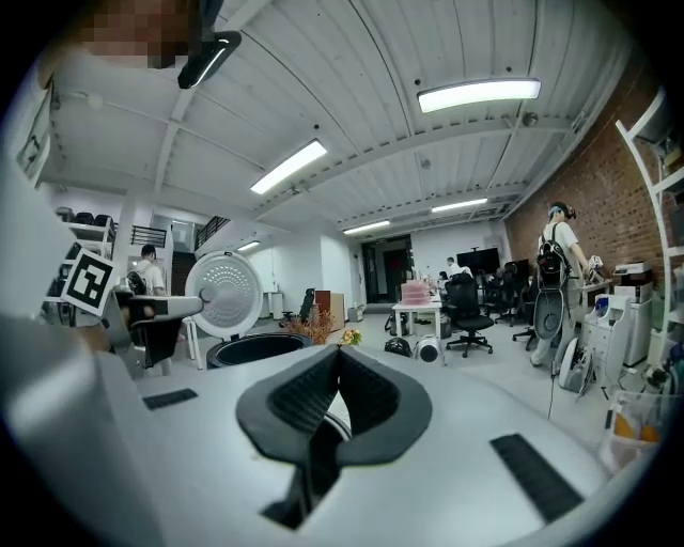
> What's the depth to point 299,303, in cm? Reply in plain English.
Point 299,303 sits 407.2 cm from the camera.
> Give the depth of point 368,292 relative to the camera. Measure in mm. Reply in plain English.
Point 368,292 sits 5283 mm from the camera.
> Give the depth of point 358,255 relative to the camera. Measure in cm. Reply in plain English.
Measured from the camera, point 358,255 is 538.1 cm away.
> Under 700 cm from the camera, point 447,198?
Yep
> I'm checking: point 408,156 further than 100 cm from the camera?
Yep
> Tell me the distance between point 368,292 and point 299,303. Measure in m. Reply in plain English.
The 3D distance between point 368,292 and point 299,303 comes to 2.321 m.
